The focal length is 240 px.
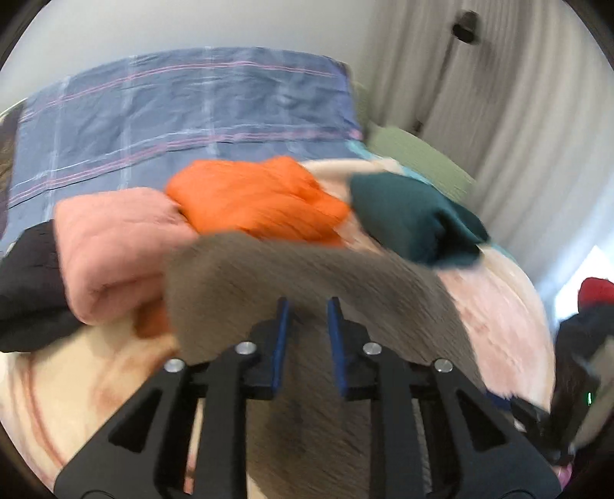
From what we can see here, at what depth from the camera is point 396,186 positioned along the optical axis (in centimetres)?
41.7

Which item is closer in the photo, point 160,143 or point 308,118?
point 160,143

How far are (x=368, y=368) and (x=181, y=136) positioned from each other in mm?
827

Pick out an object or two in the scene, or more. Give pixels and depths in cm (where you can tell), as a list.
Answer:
- curtain (499, 115)
- orange garment (253, 204): 28.4 cm
- brown fleece garment (269, 276)
- blue plaid sheet (173, 108): 62.1 cm

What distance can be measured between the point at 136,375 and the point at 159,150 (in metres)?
0.69

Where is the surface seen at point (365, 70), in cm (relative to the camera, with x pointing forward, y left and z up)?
(112.6, -36.1, 106.0)

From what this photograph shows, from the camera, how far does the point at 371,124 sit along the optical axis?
119.6 cm

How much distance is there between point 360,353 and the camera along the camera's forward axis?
73 millimetres

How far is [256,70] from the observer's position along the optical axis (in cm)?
73.5

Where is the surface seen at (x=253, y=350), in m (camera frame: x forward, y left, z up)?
(0.071, 0.017, -0.035)

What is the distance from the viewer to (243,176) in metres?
0.36

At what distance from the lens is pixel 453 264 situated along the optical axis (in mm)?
398

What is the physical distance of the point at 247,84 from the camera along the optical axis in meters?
0.73

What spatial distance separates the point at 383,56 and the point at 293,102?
2.471 ft

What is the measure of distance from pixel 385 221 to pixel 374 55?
1282 millimetres

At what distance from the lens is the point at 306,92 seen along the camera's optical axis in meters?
0.85

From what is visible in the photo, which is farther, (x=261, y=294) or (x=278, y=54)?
(x=278, y=54)

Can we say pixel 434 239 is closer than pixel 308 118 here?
Yes
